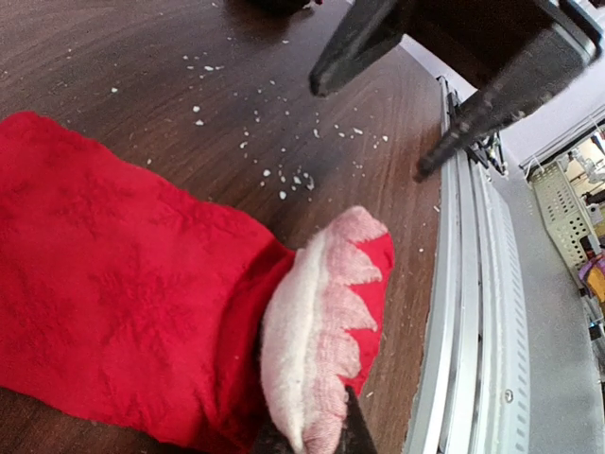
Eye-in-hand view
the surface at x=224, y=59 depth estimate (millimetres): 172
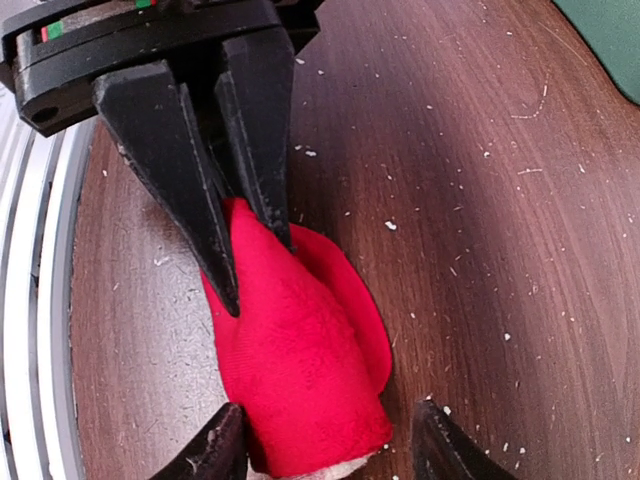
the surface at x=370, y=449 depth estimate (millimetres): 80
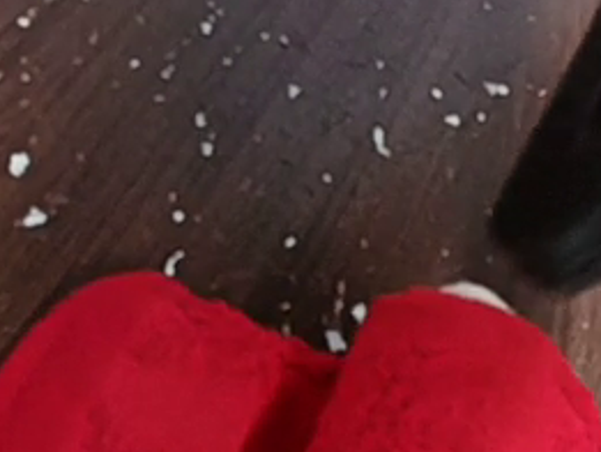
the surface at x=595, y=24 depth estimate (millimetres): 83
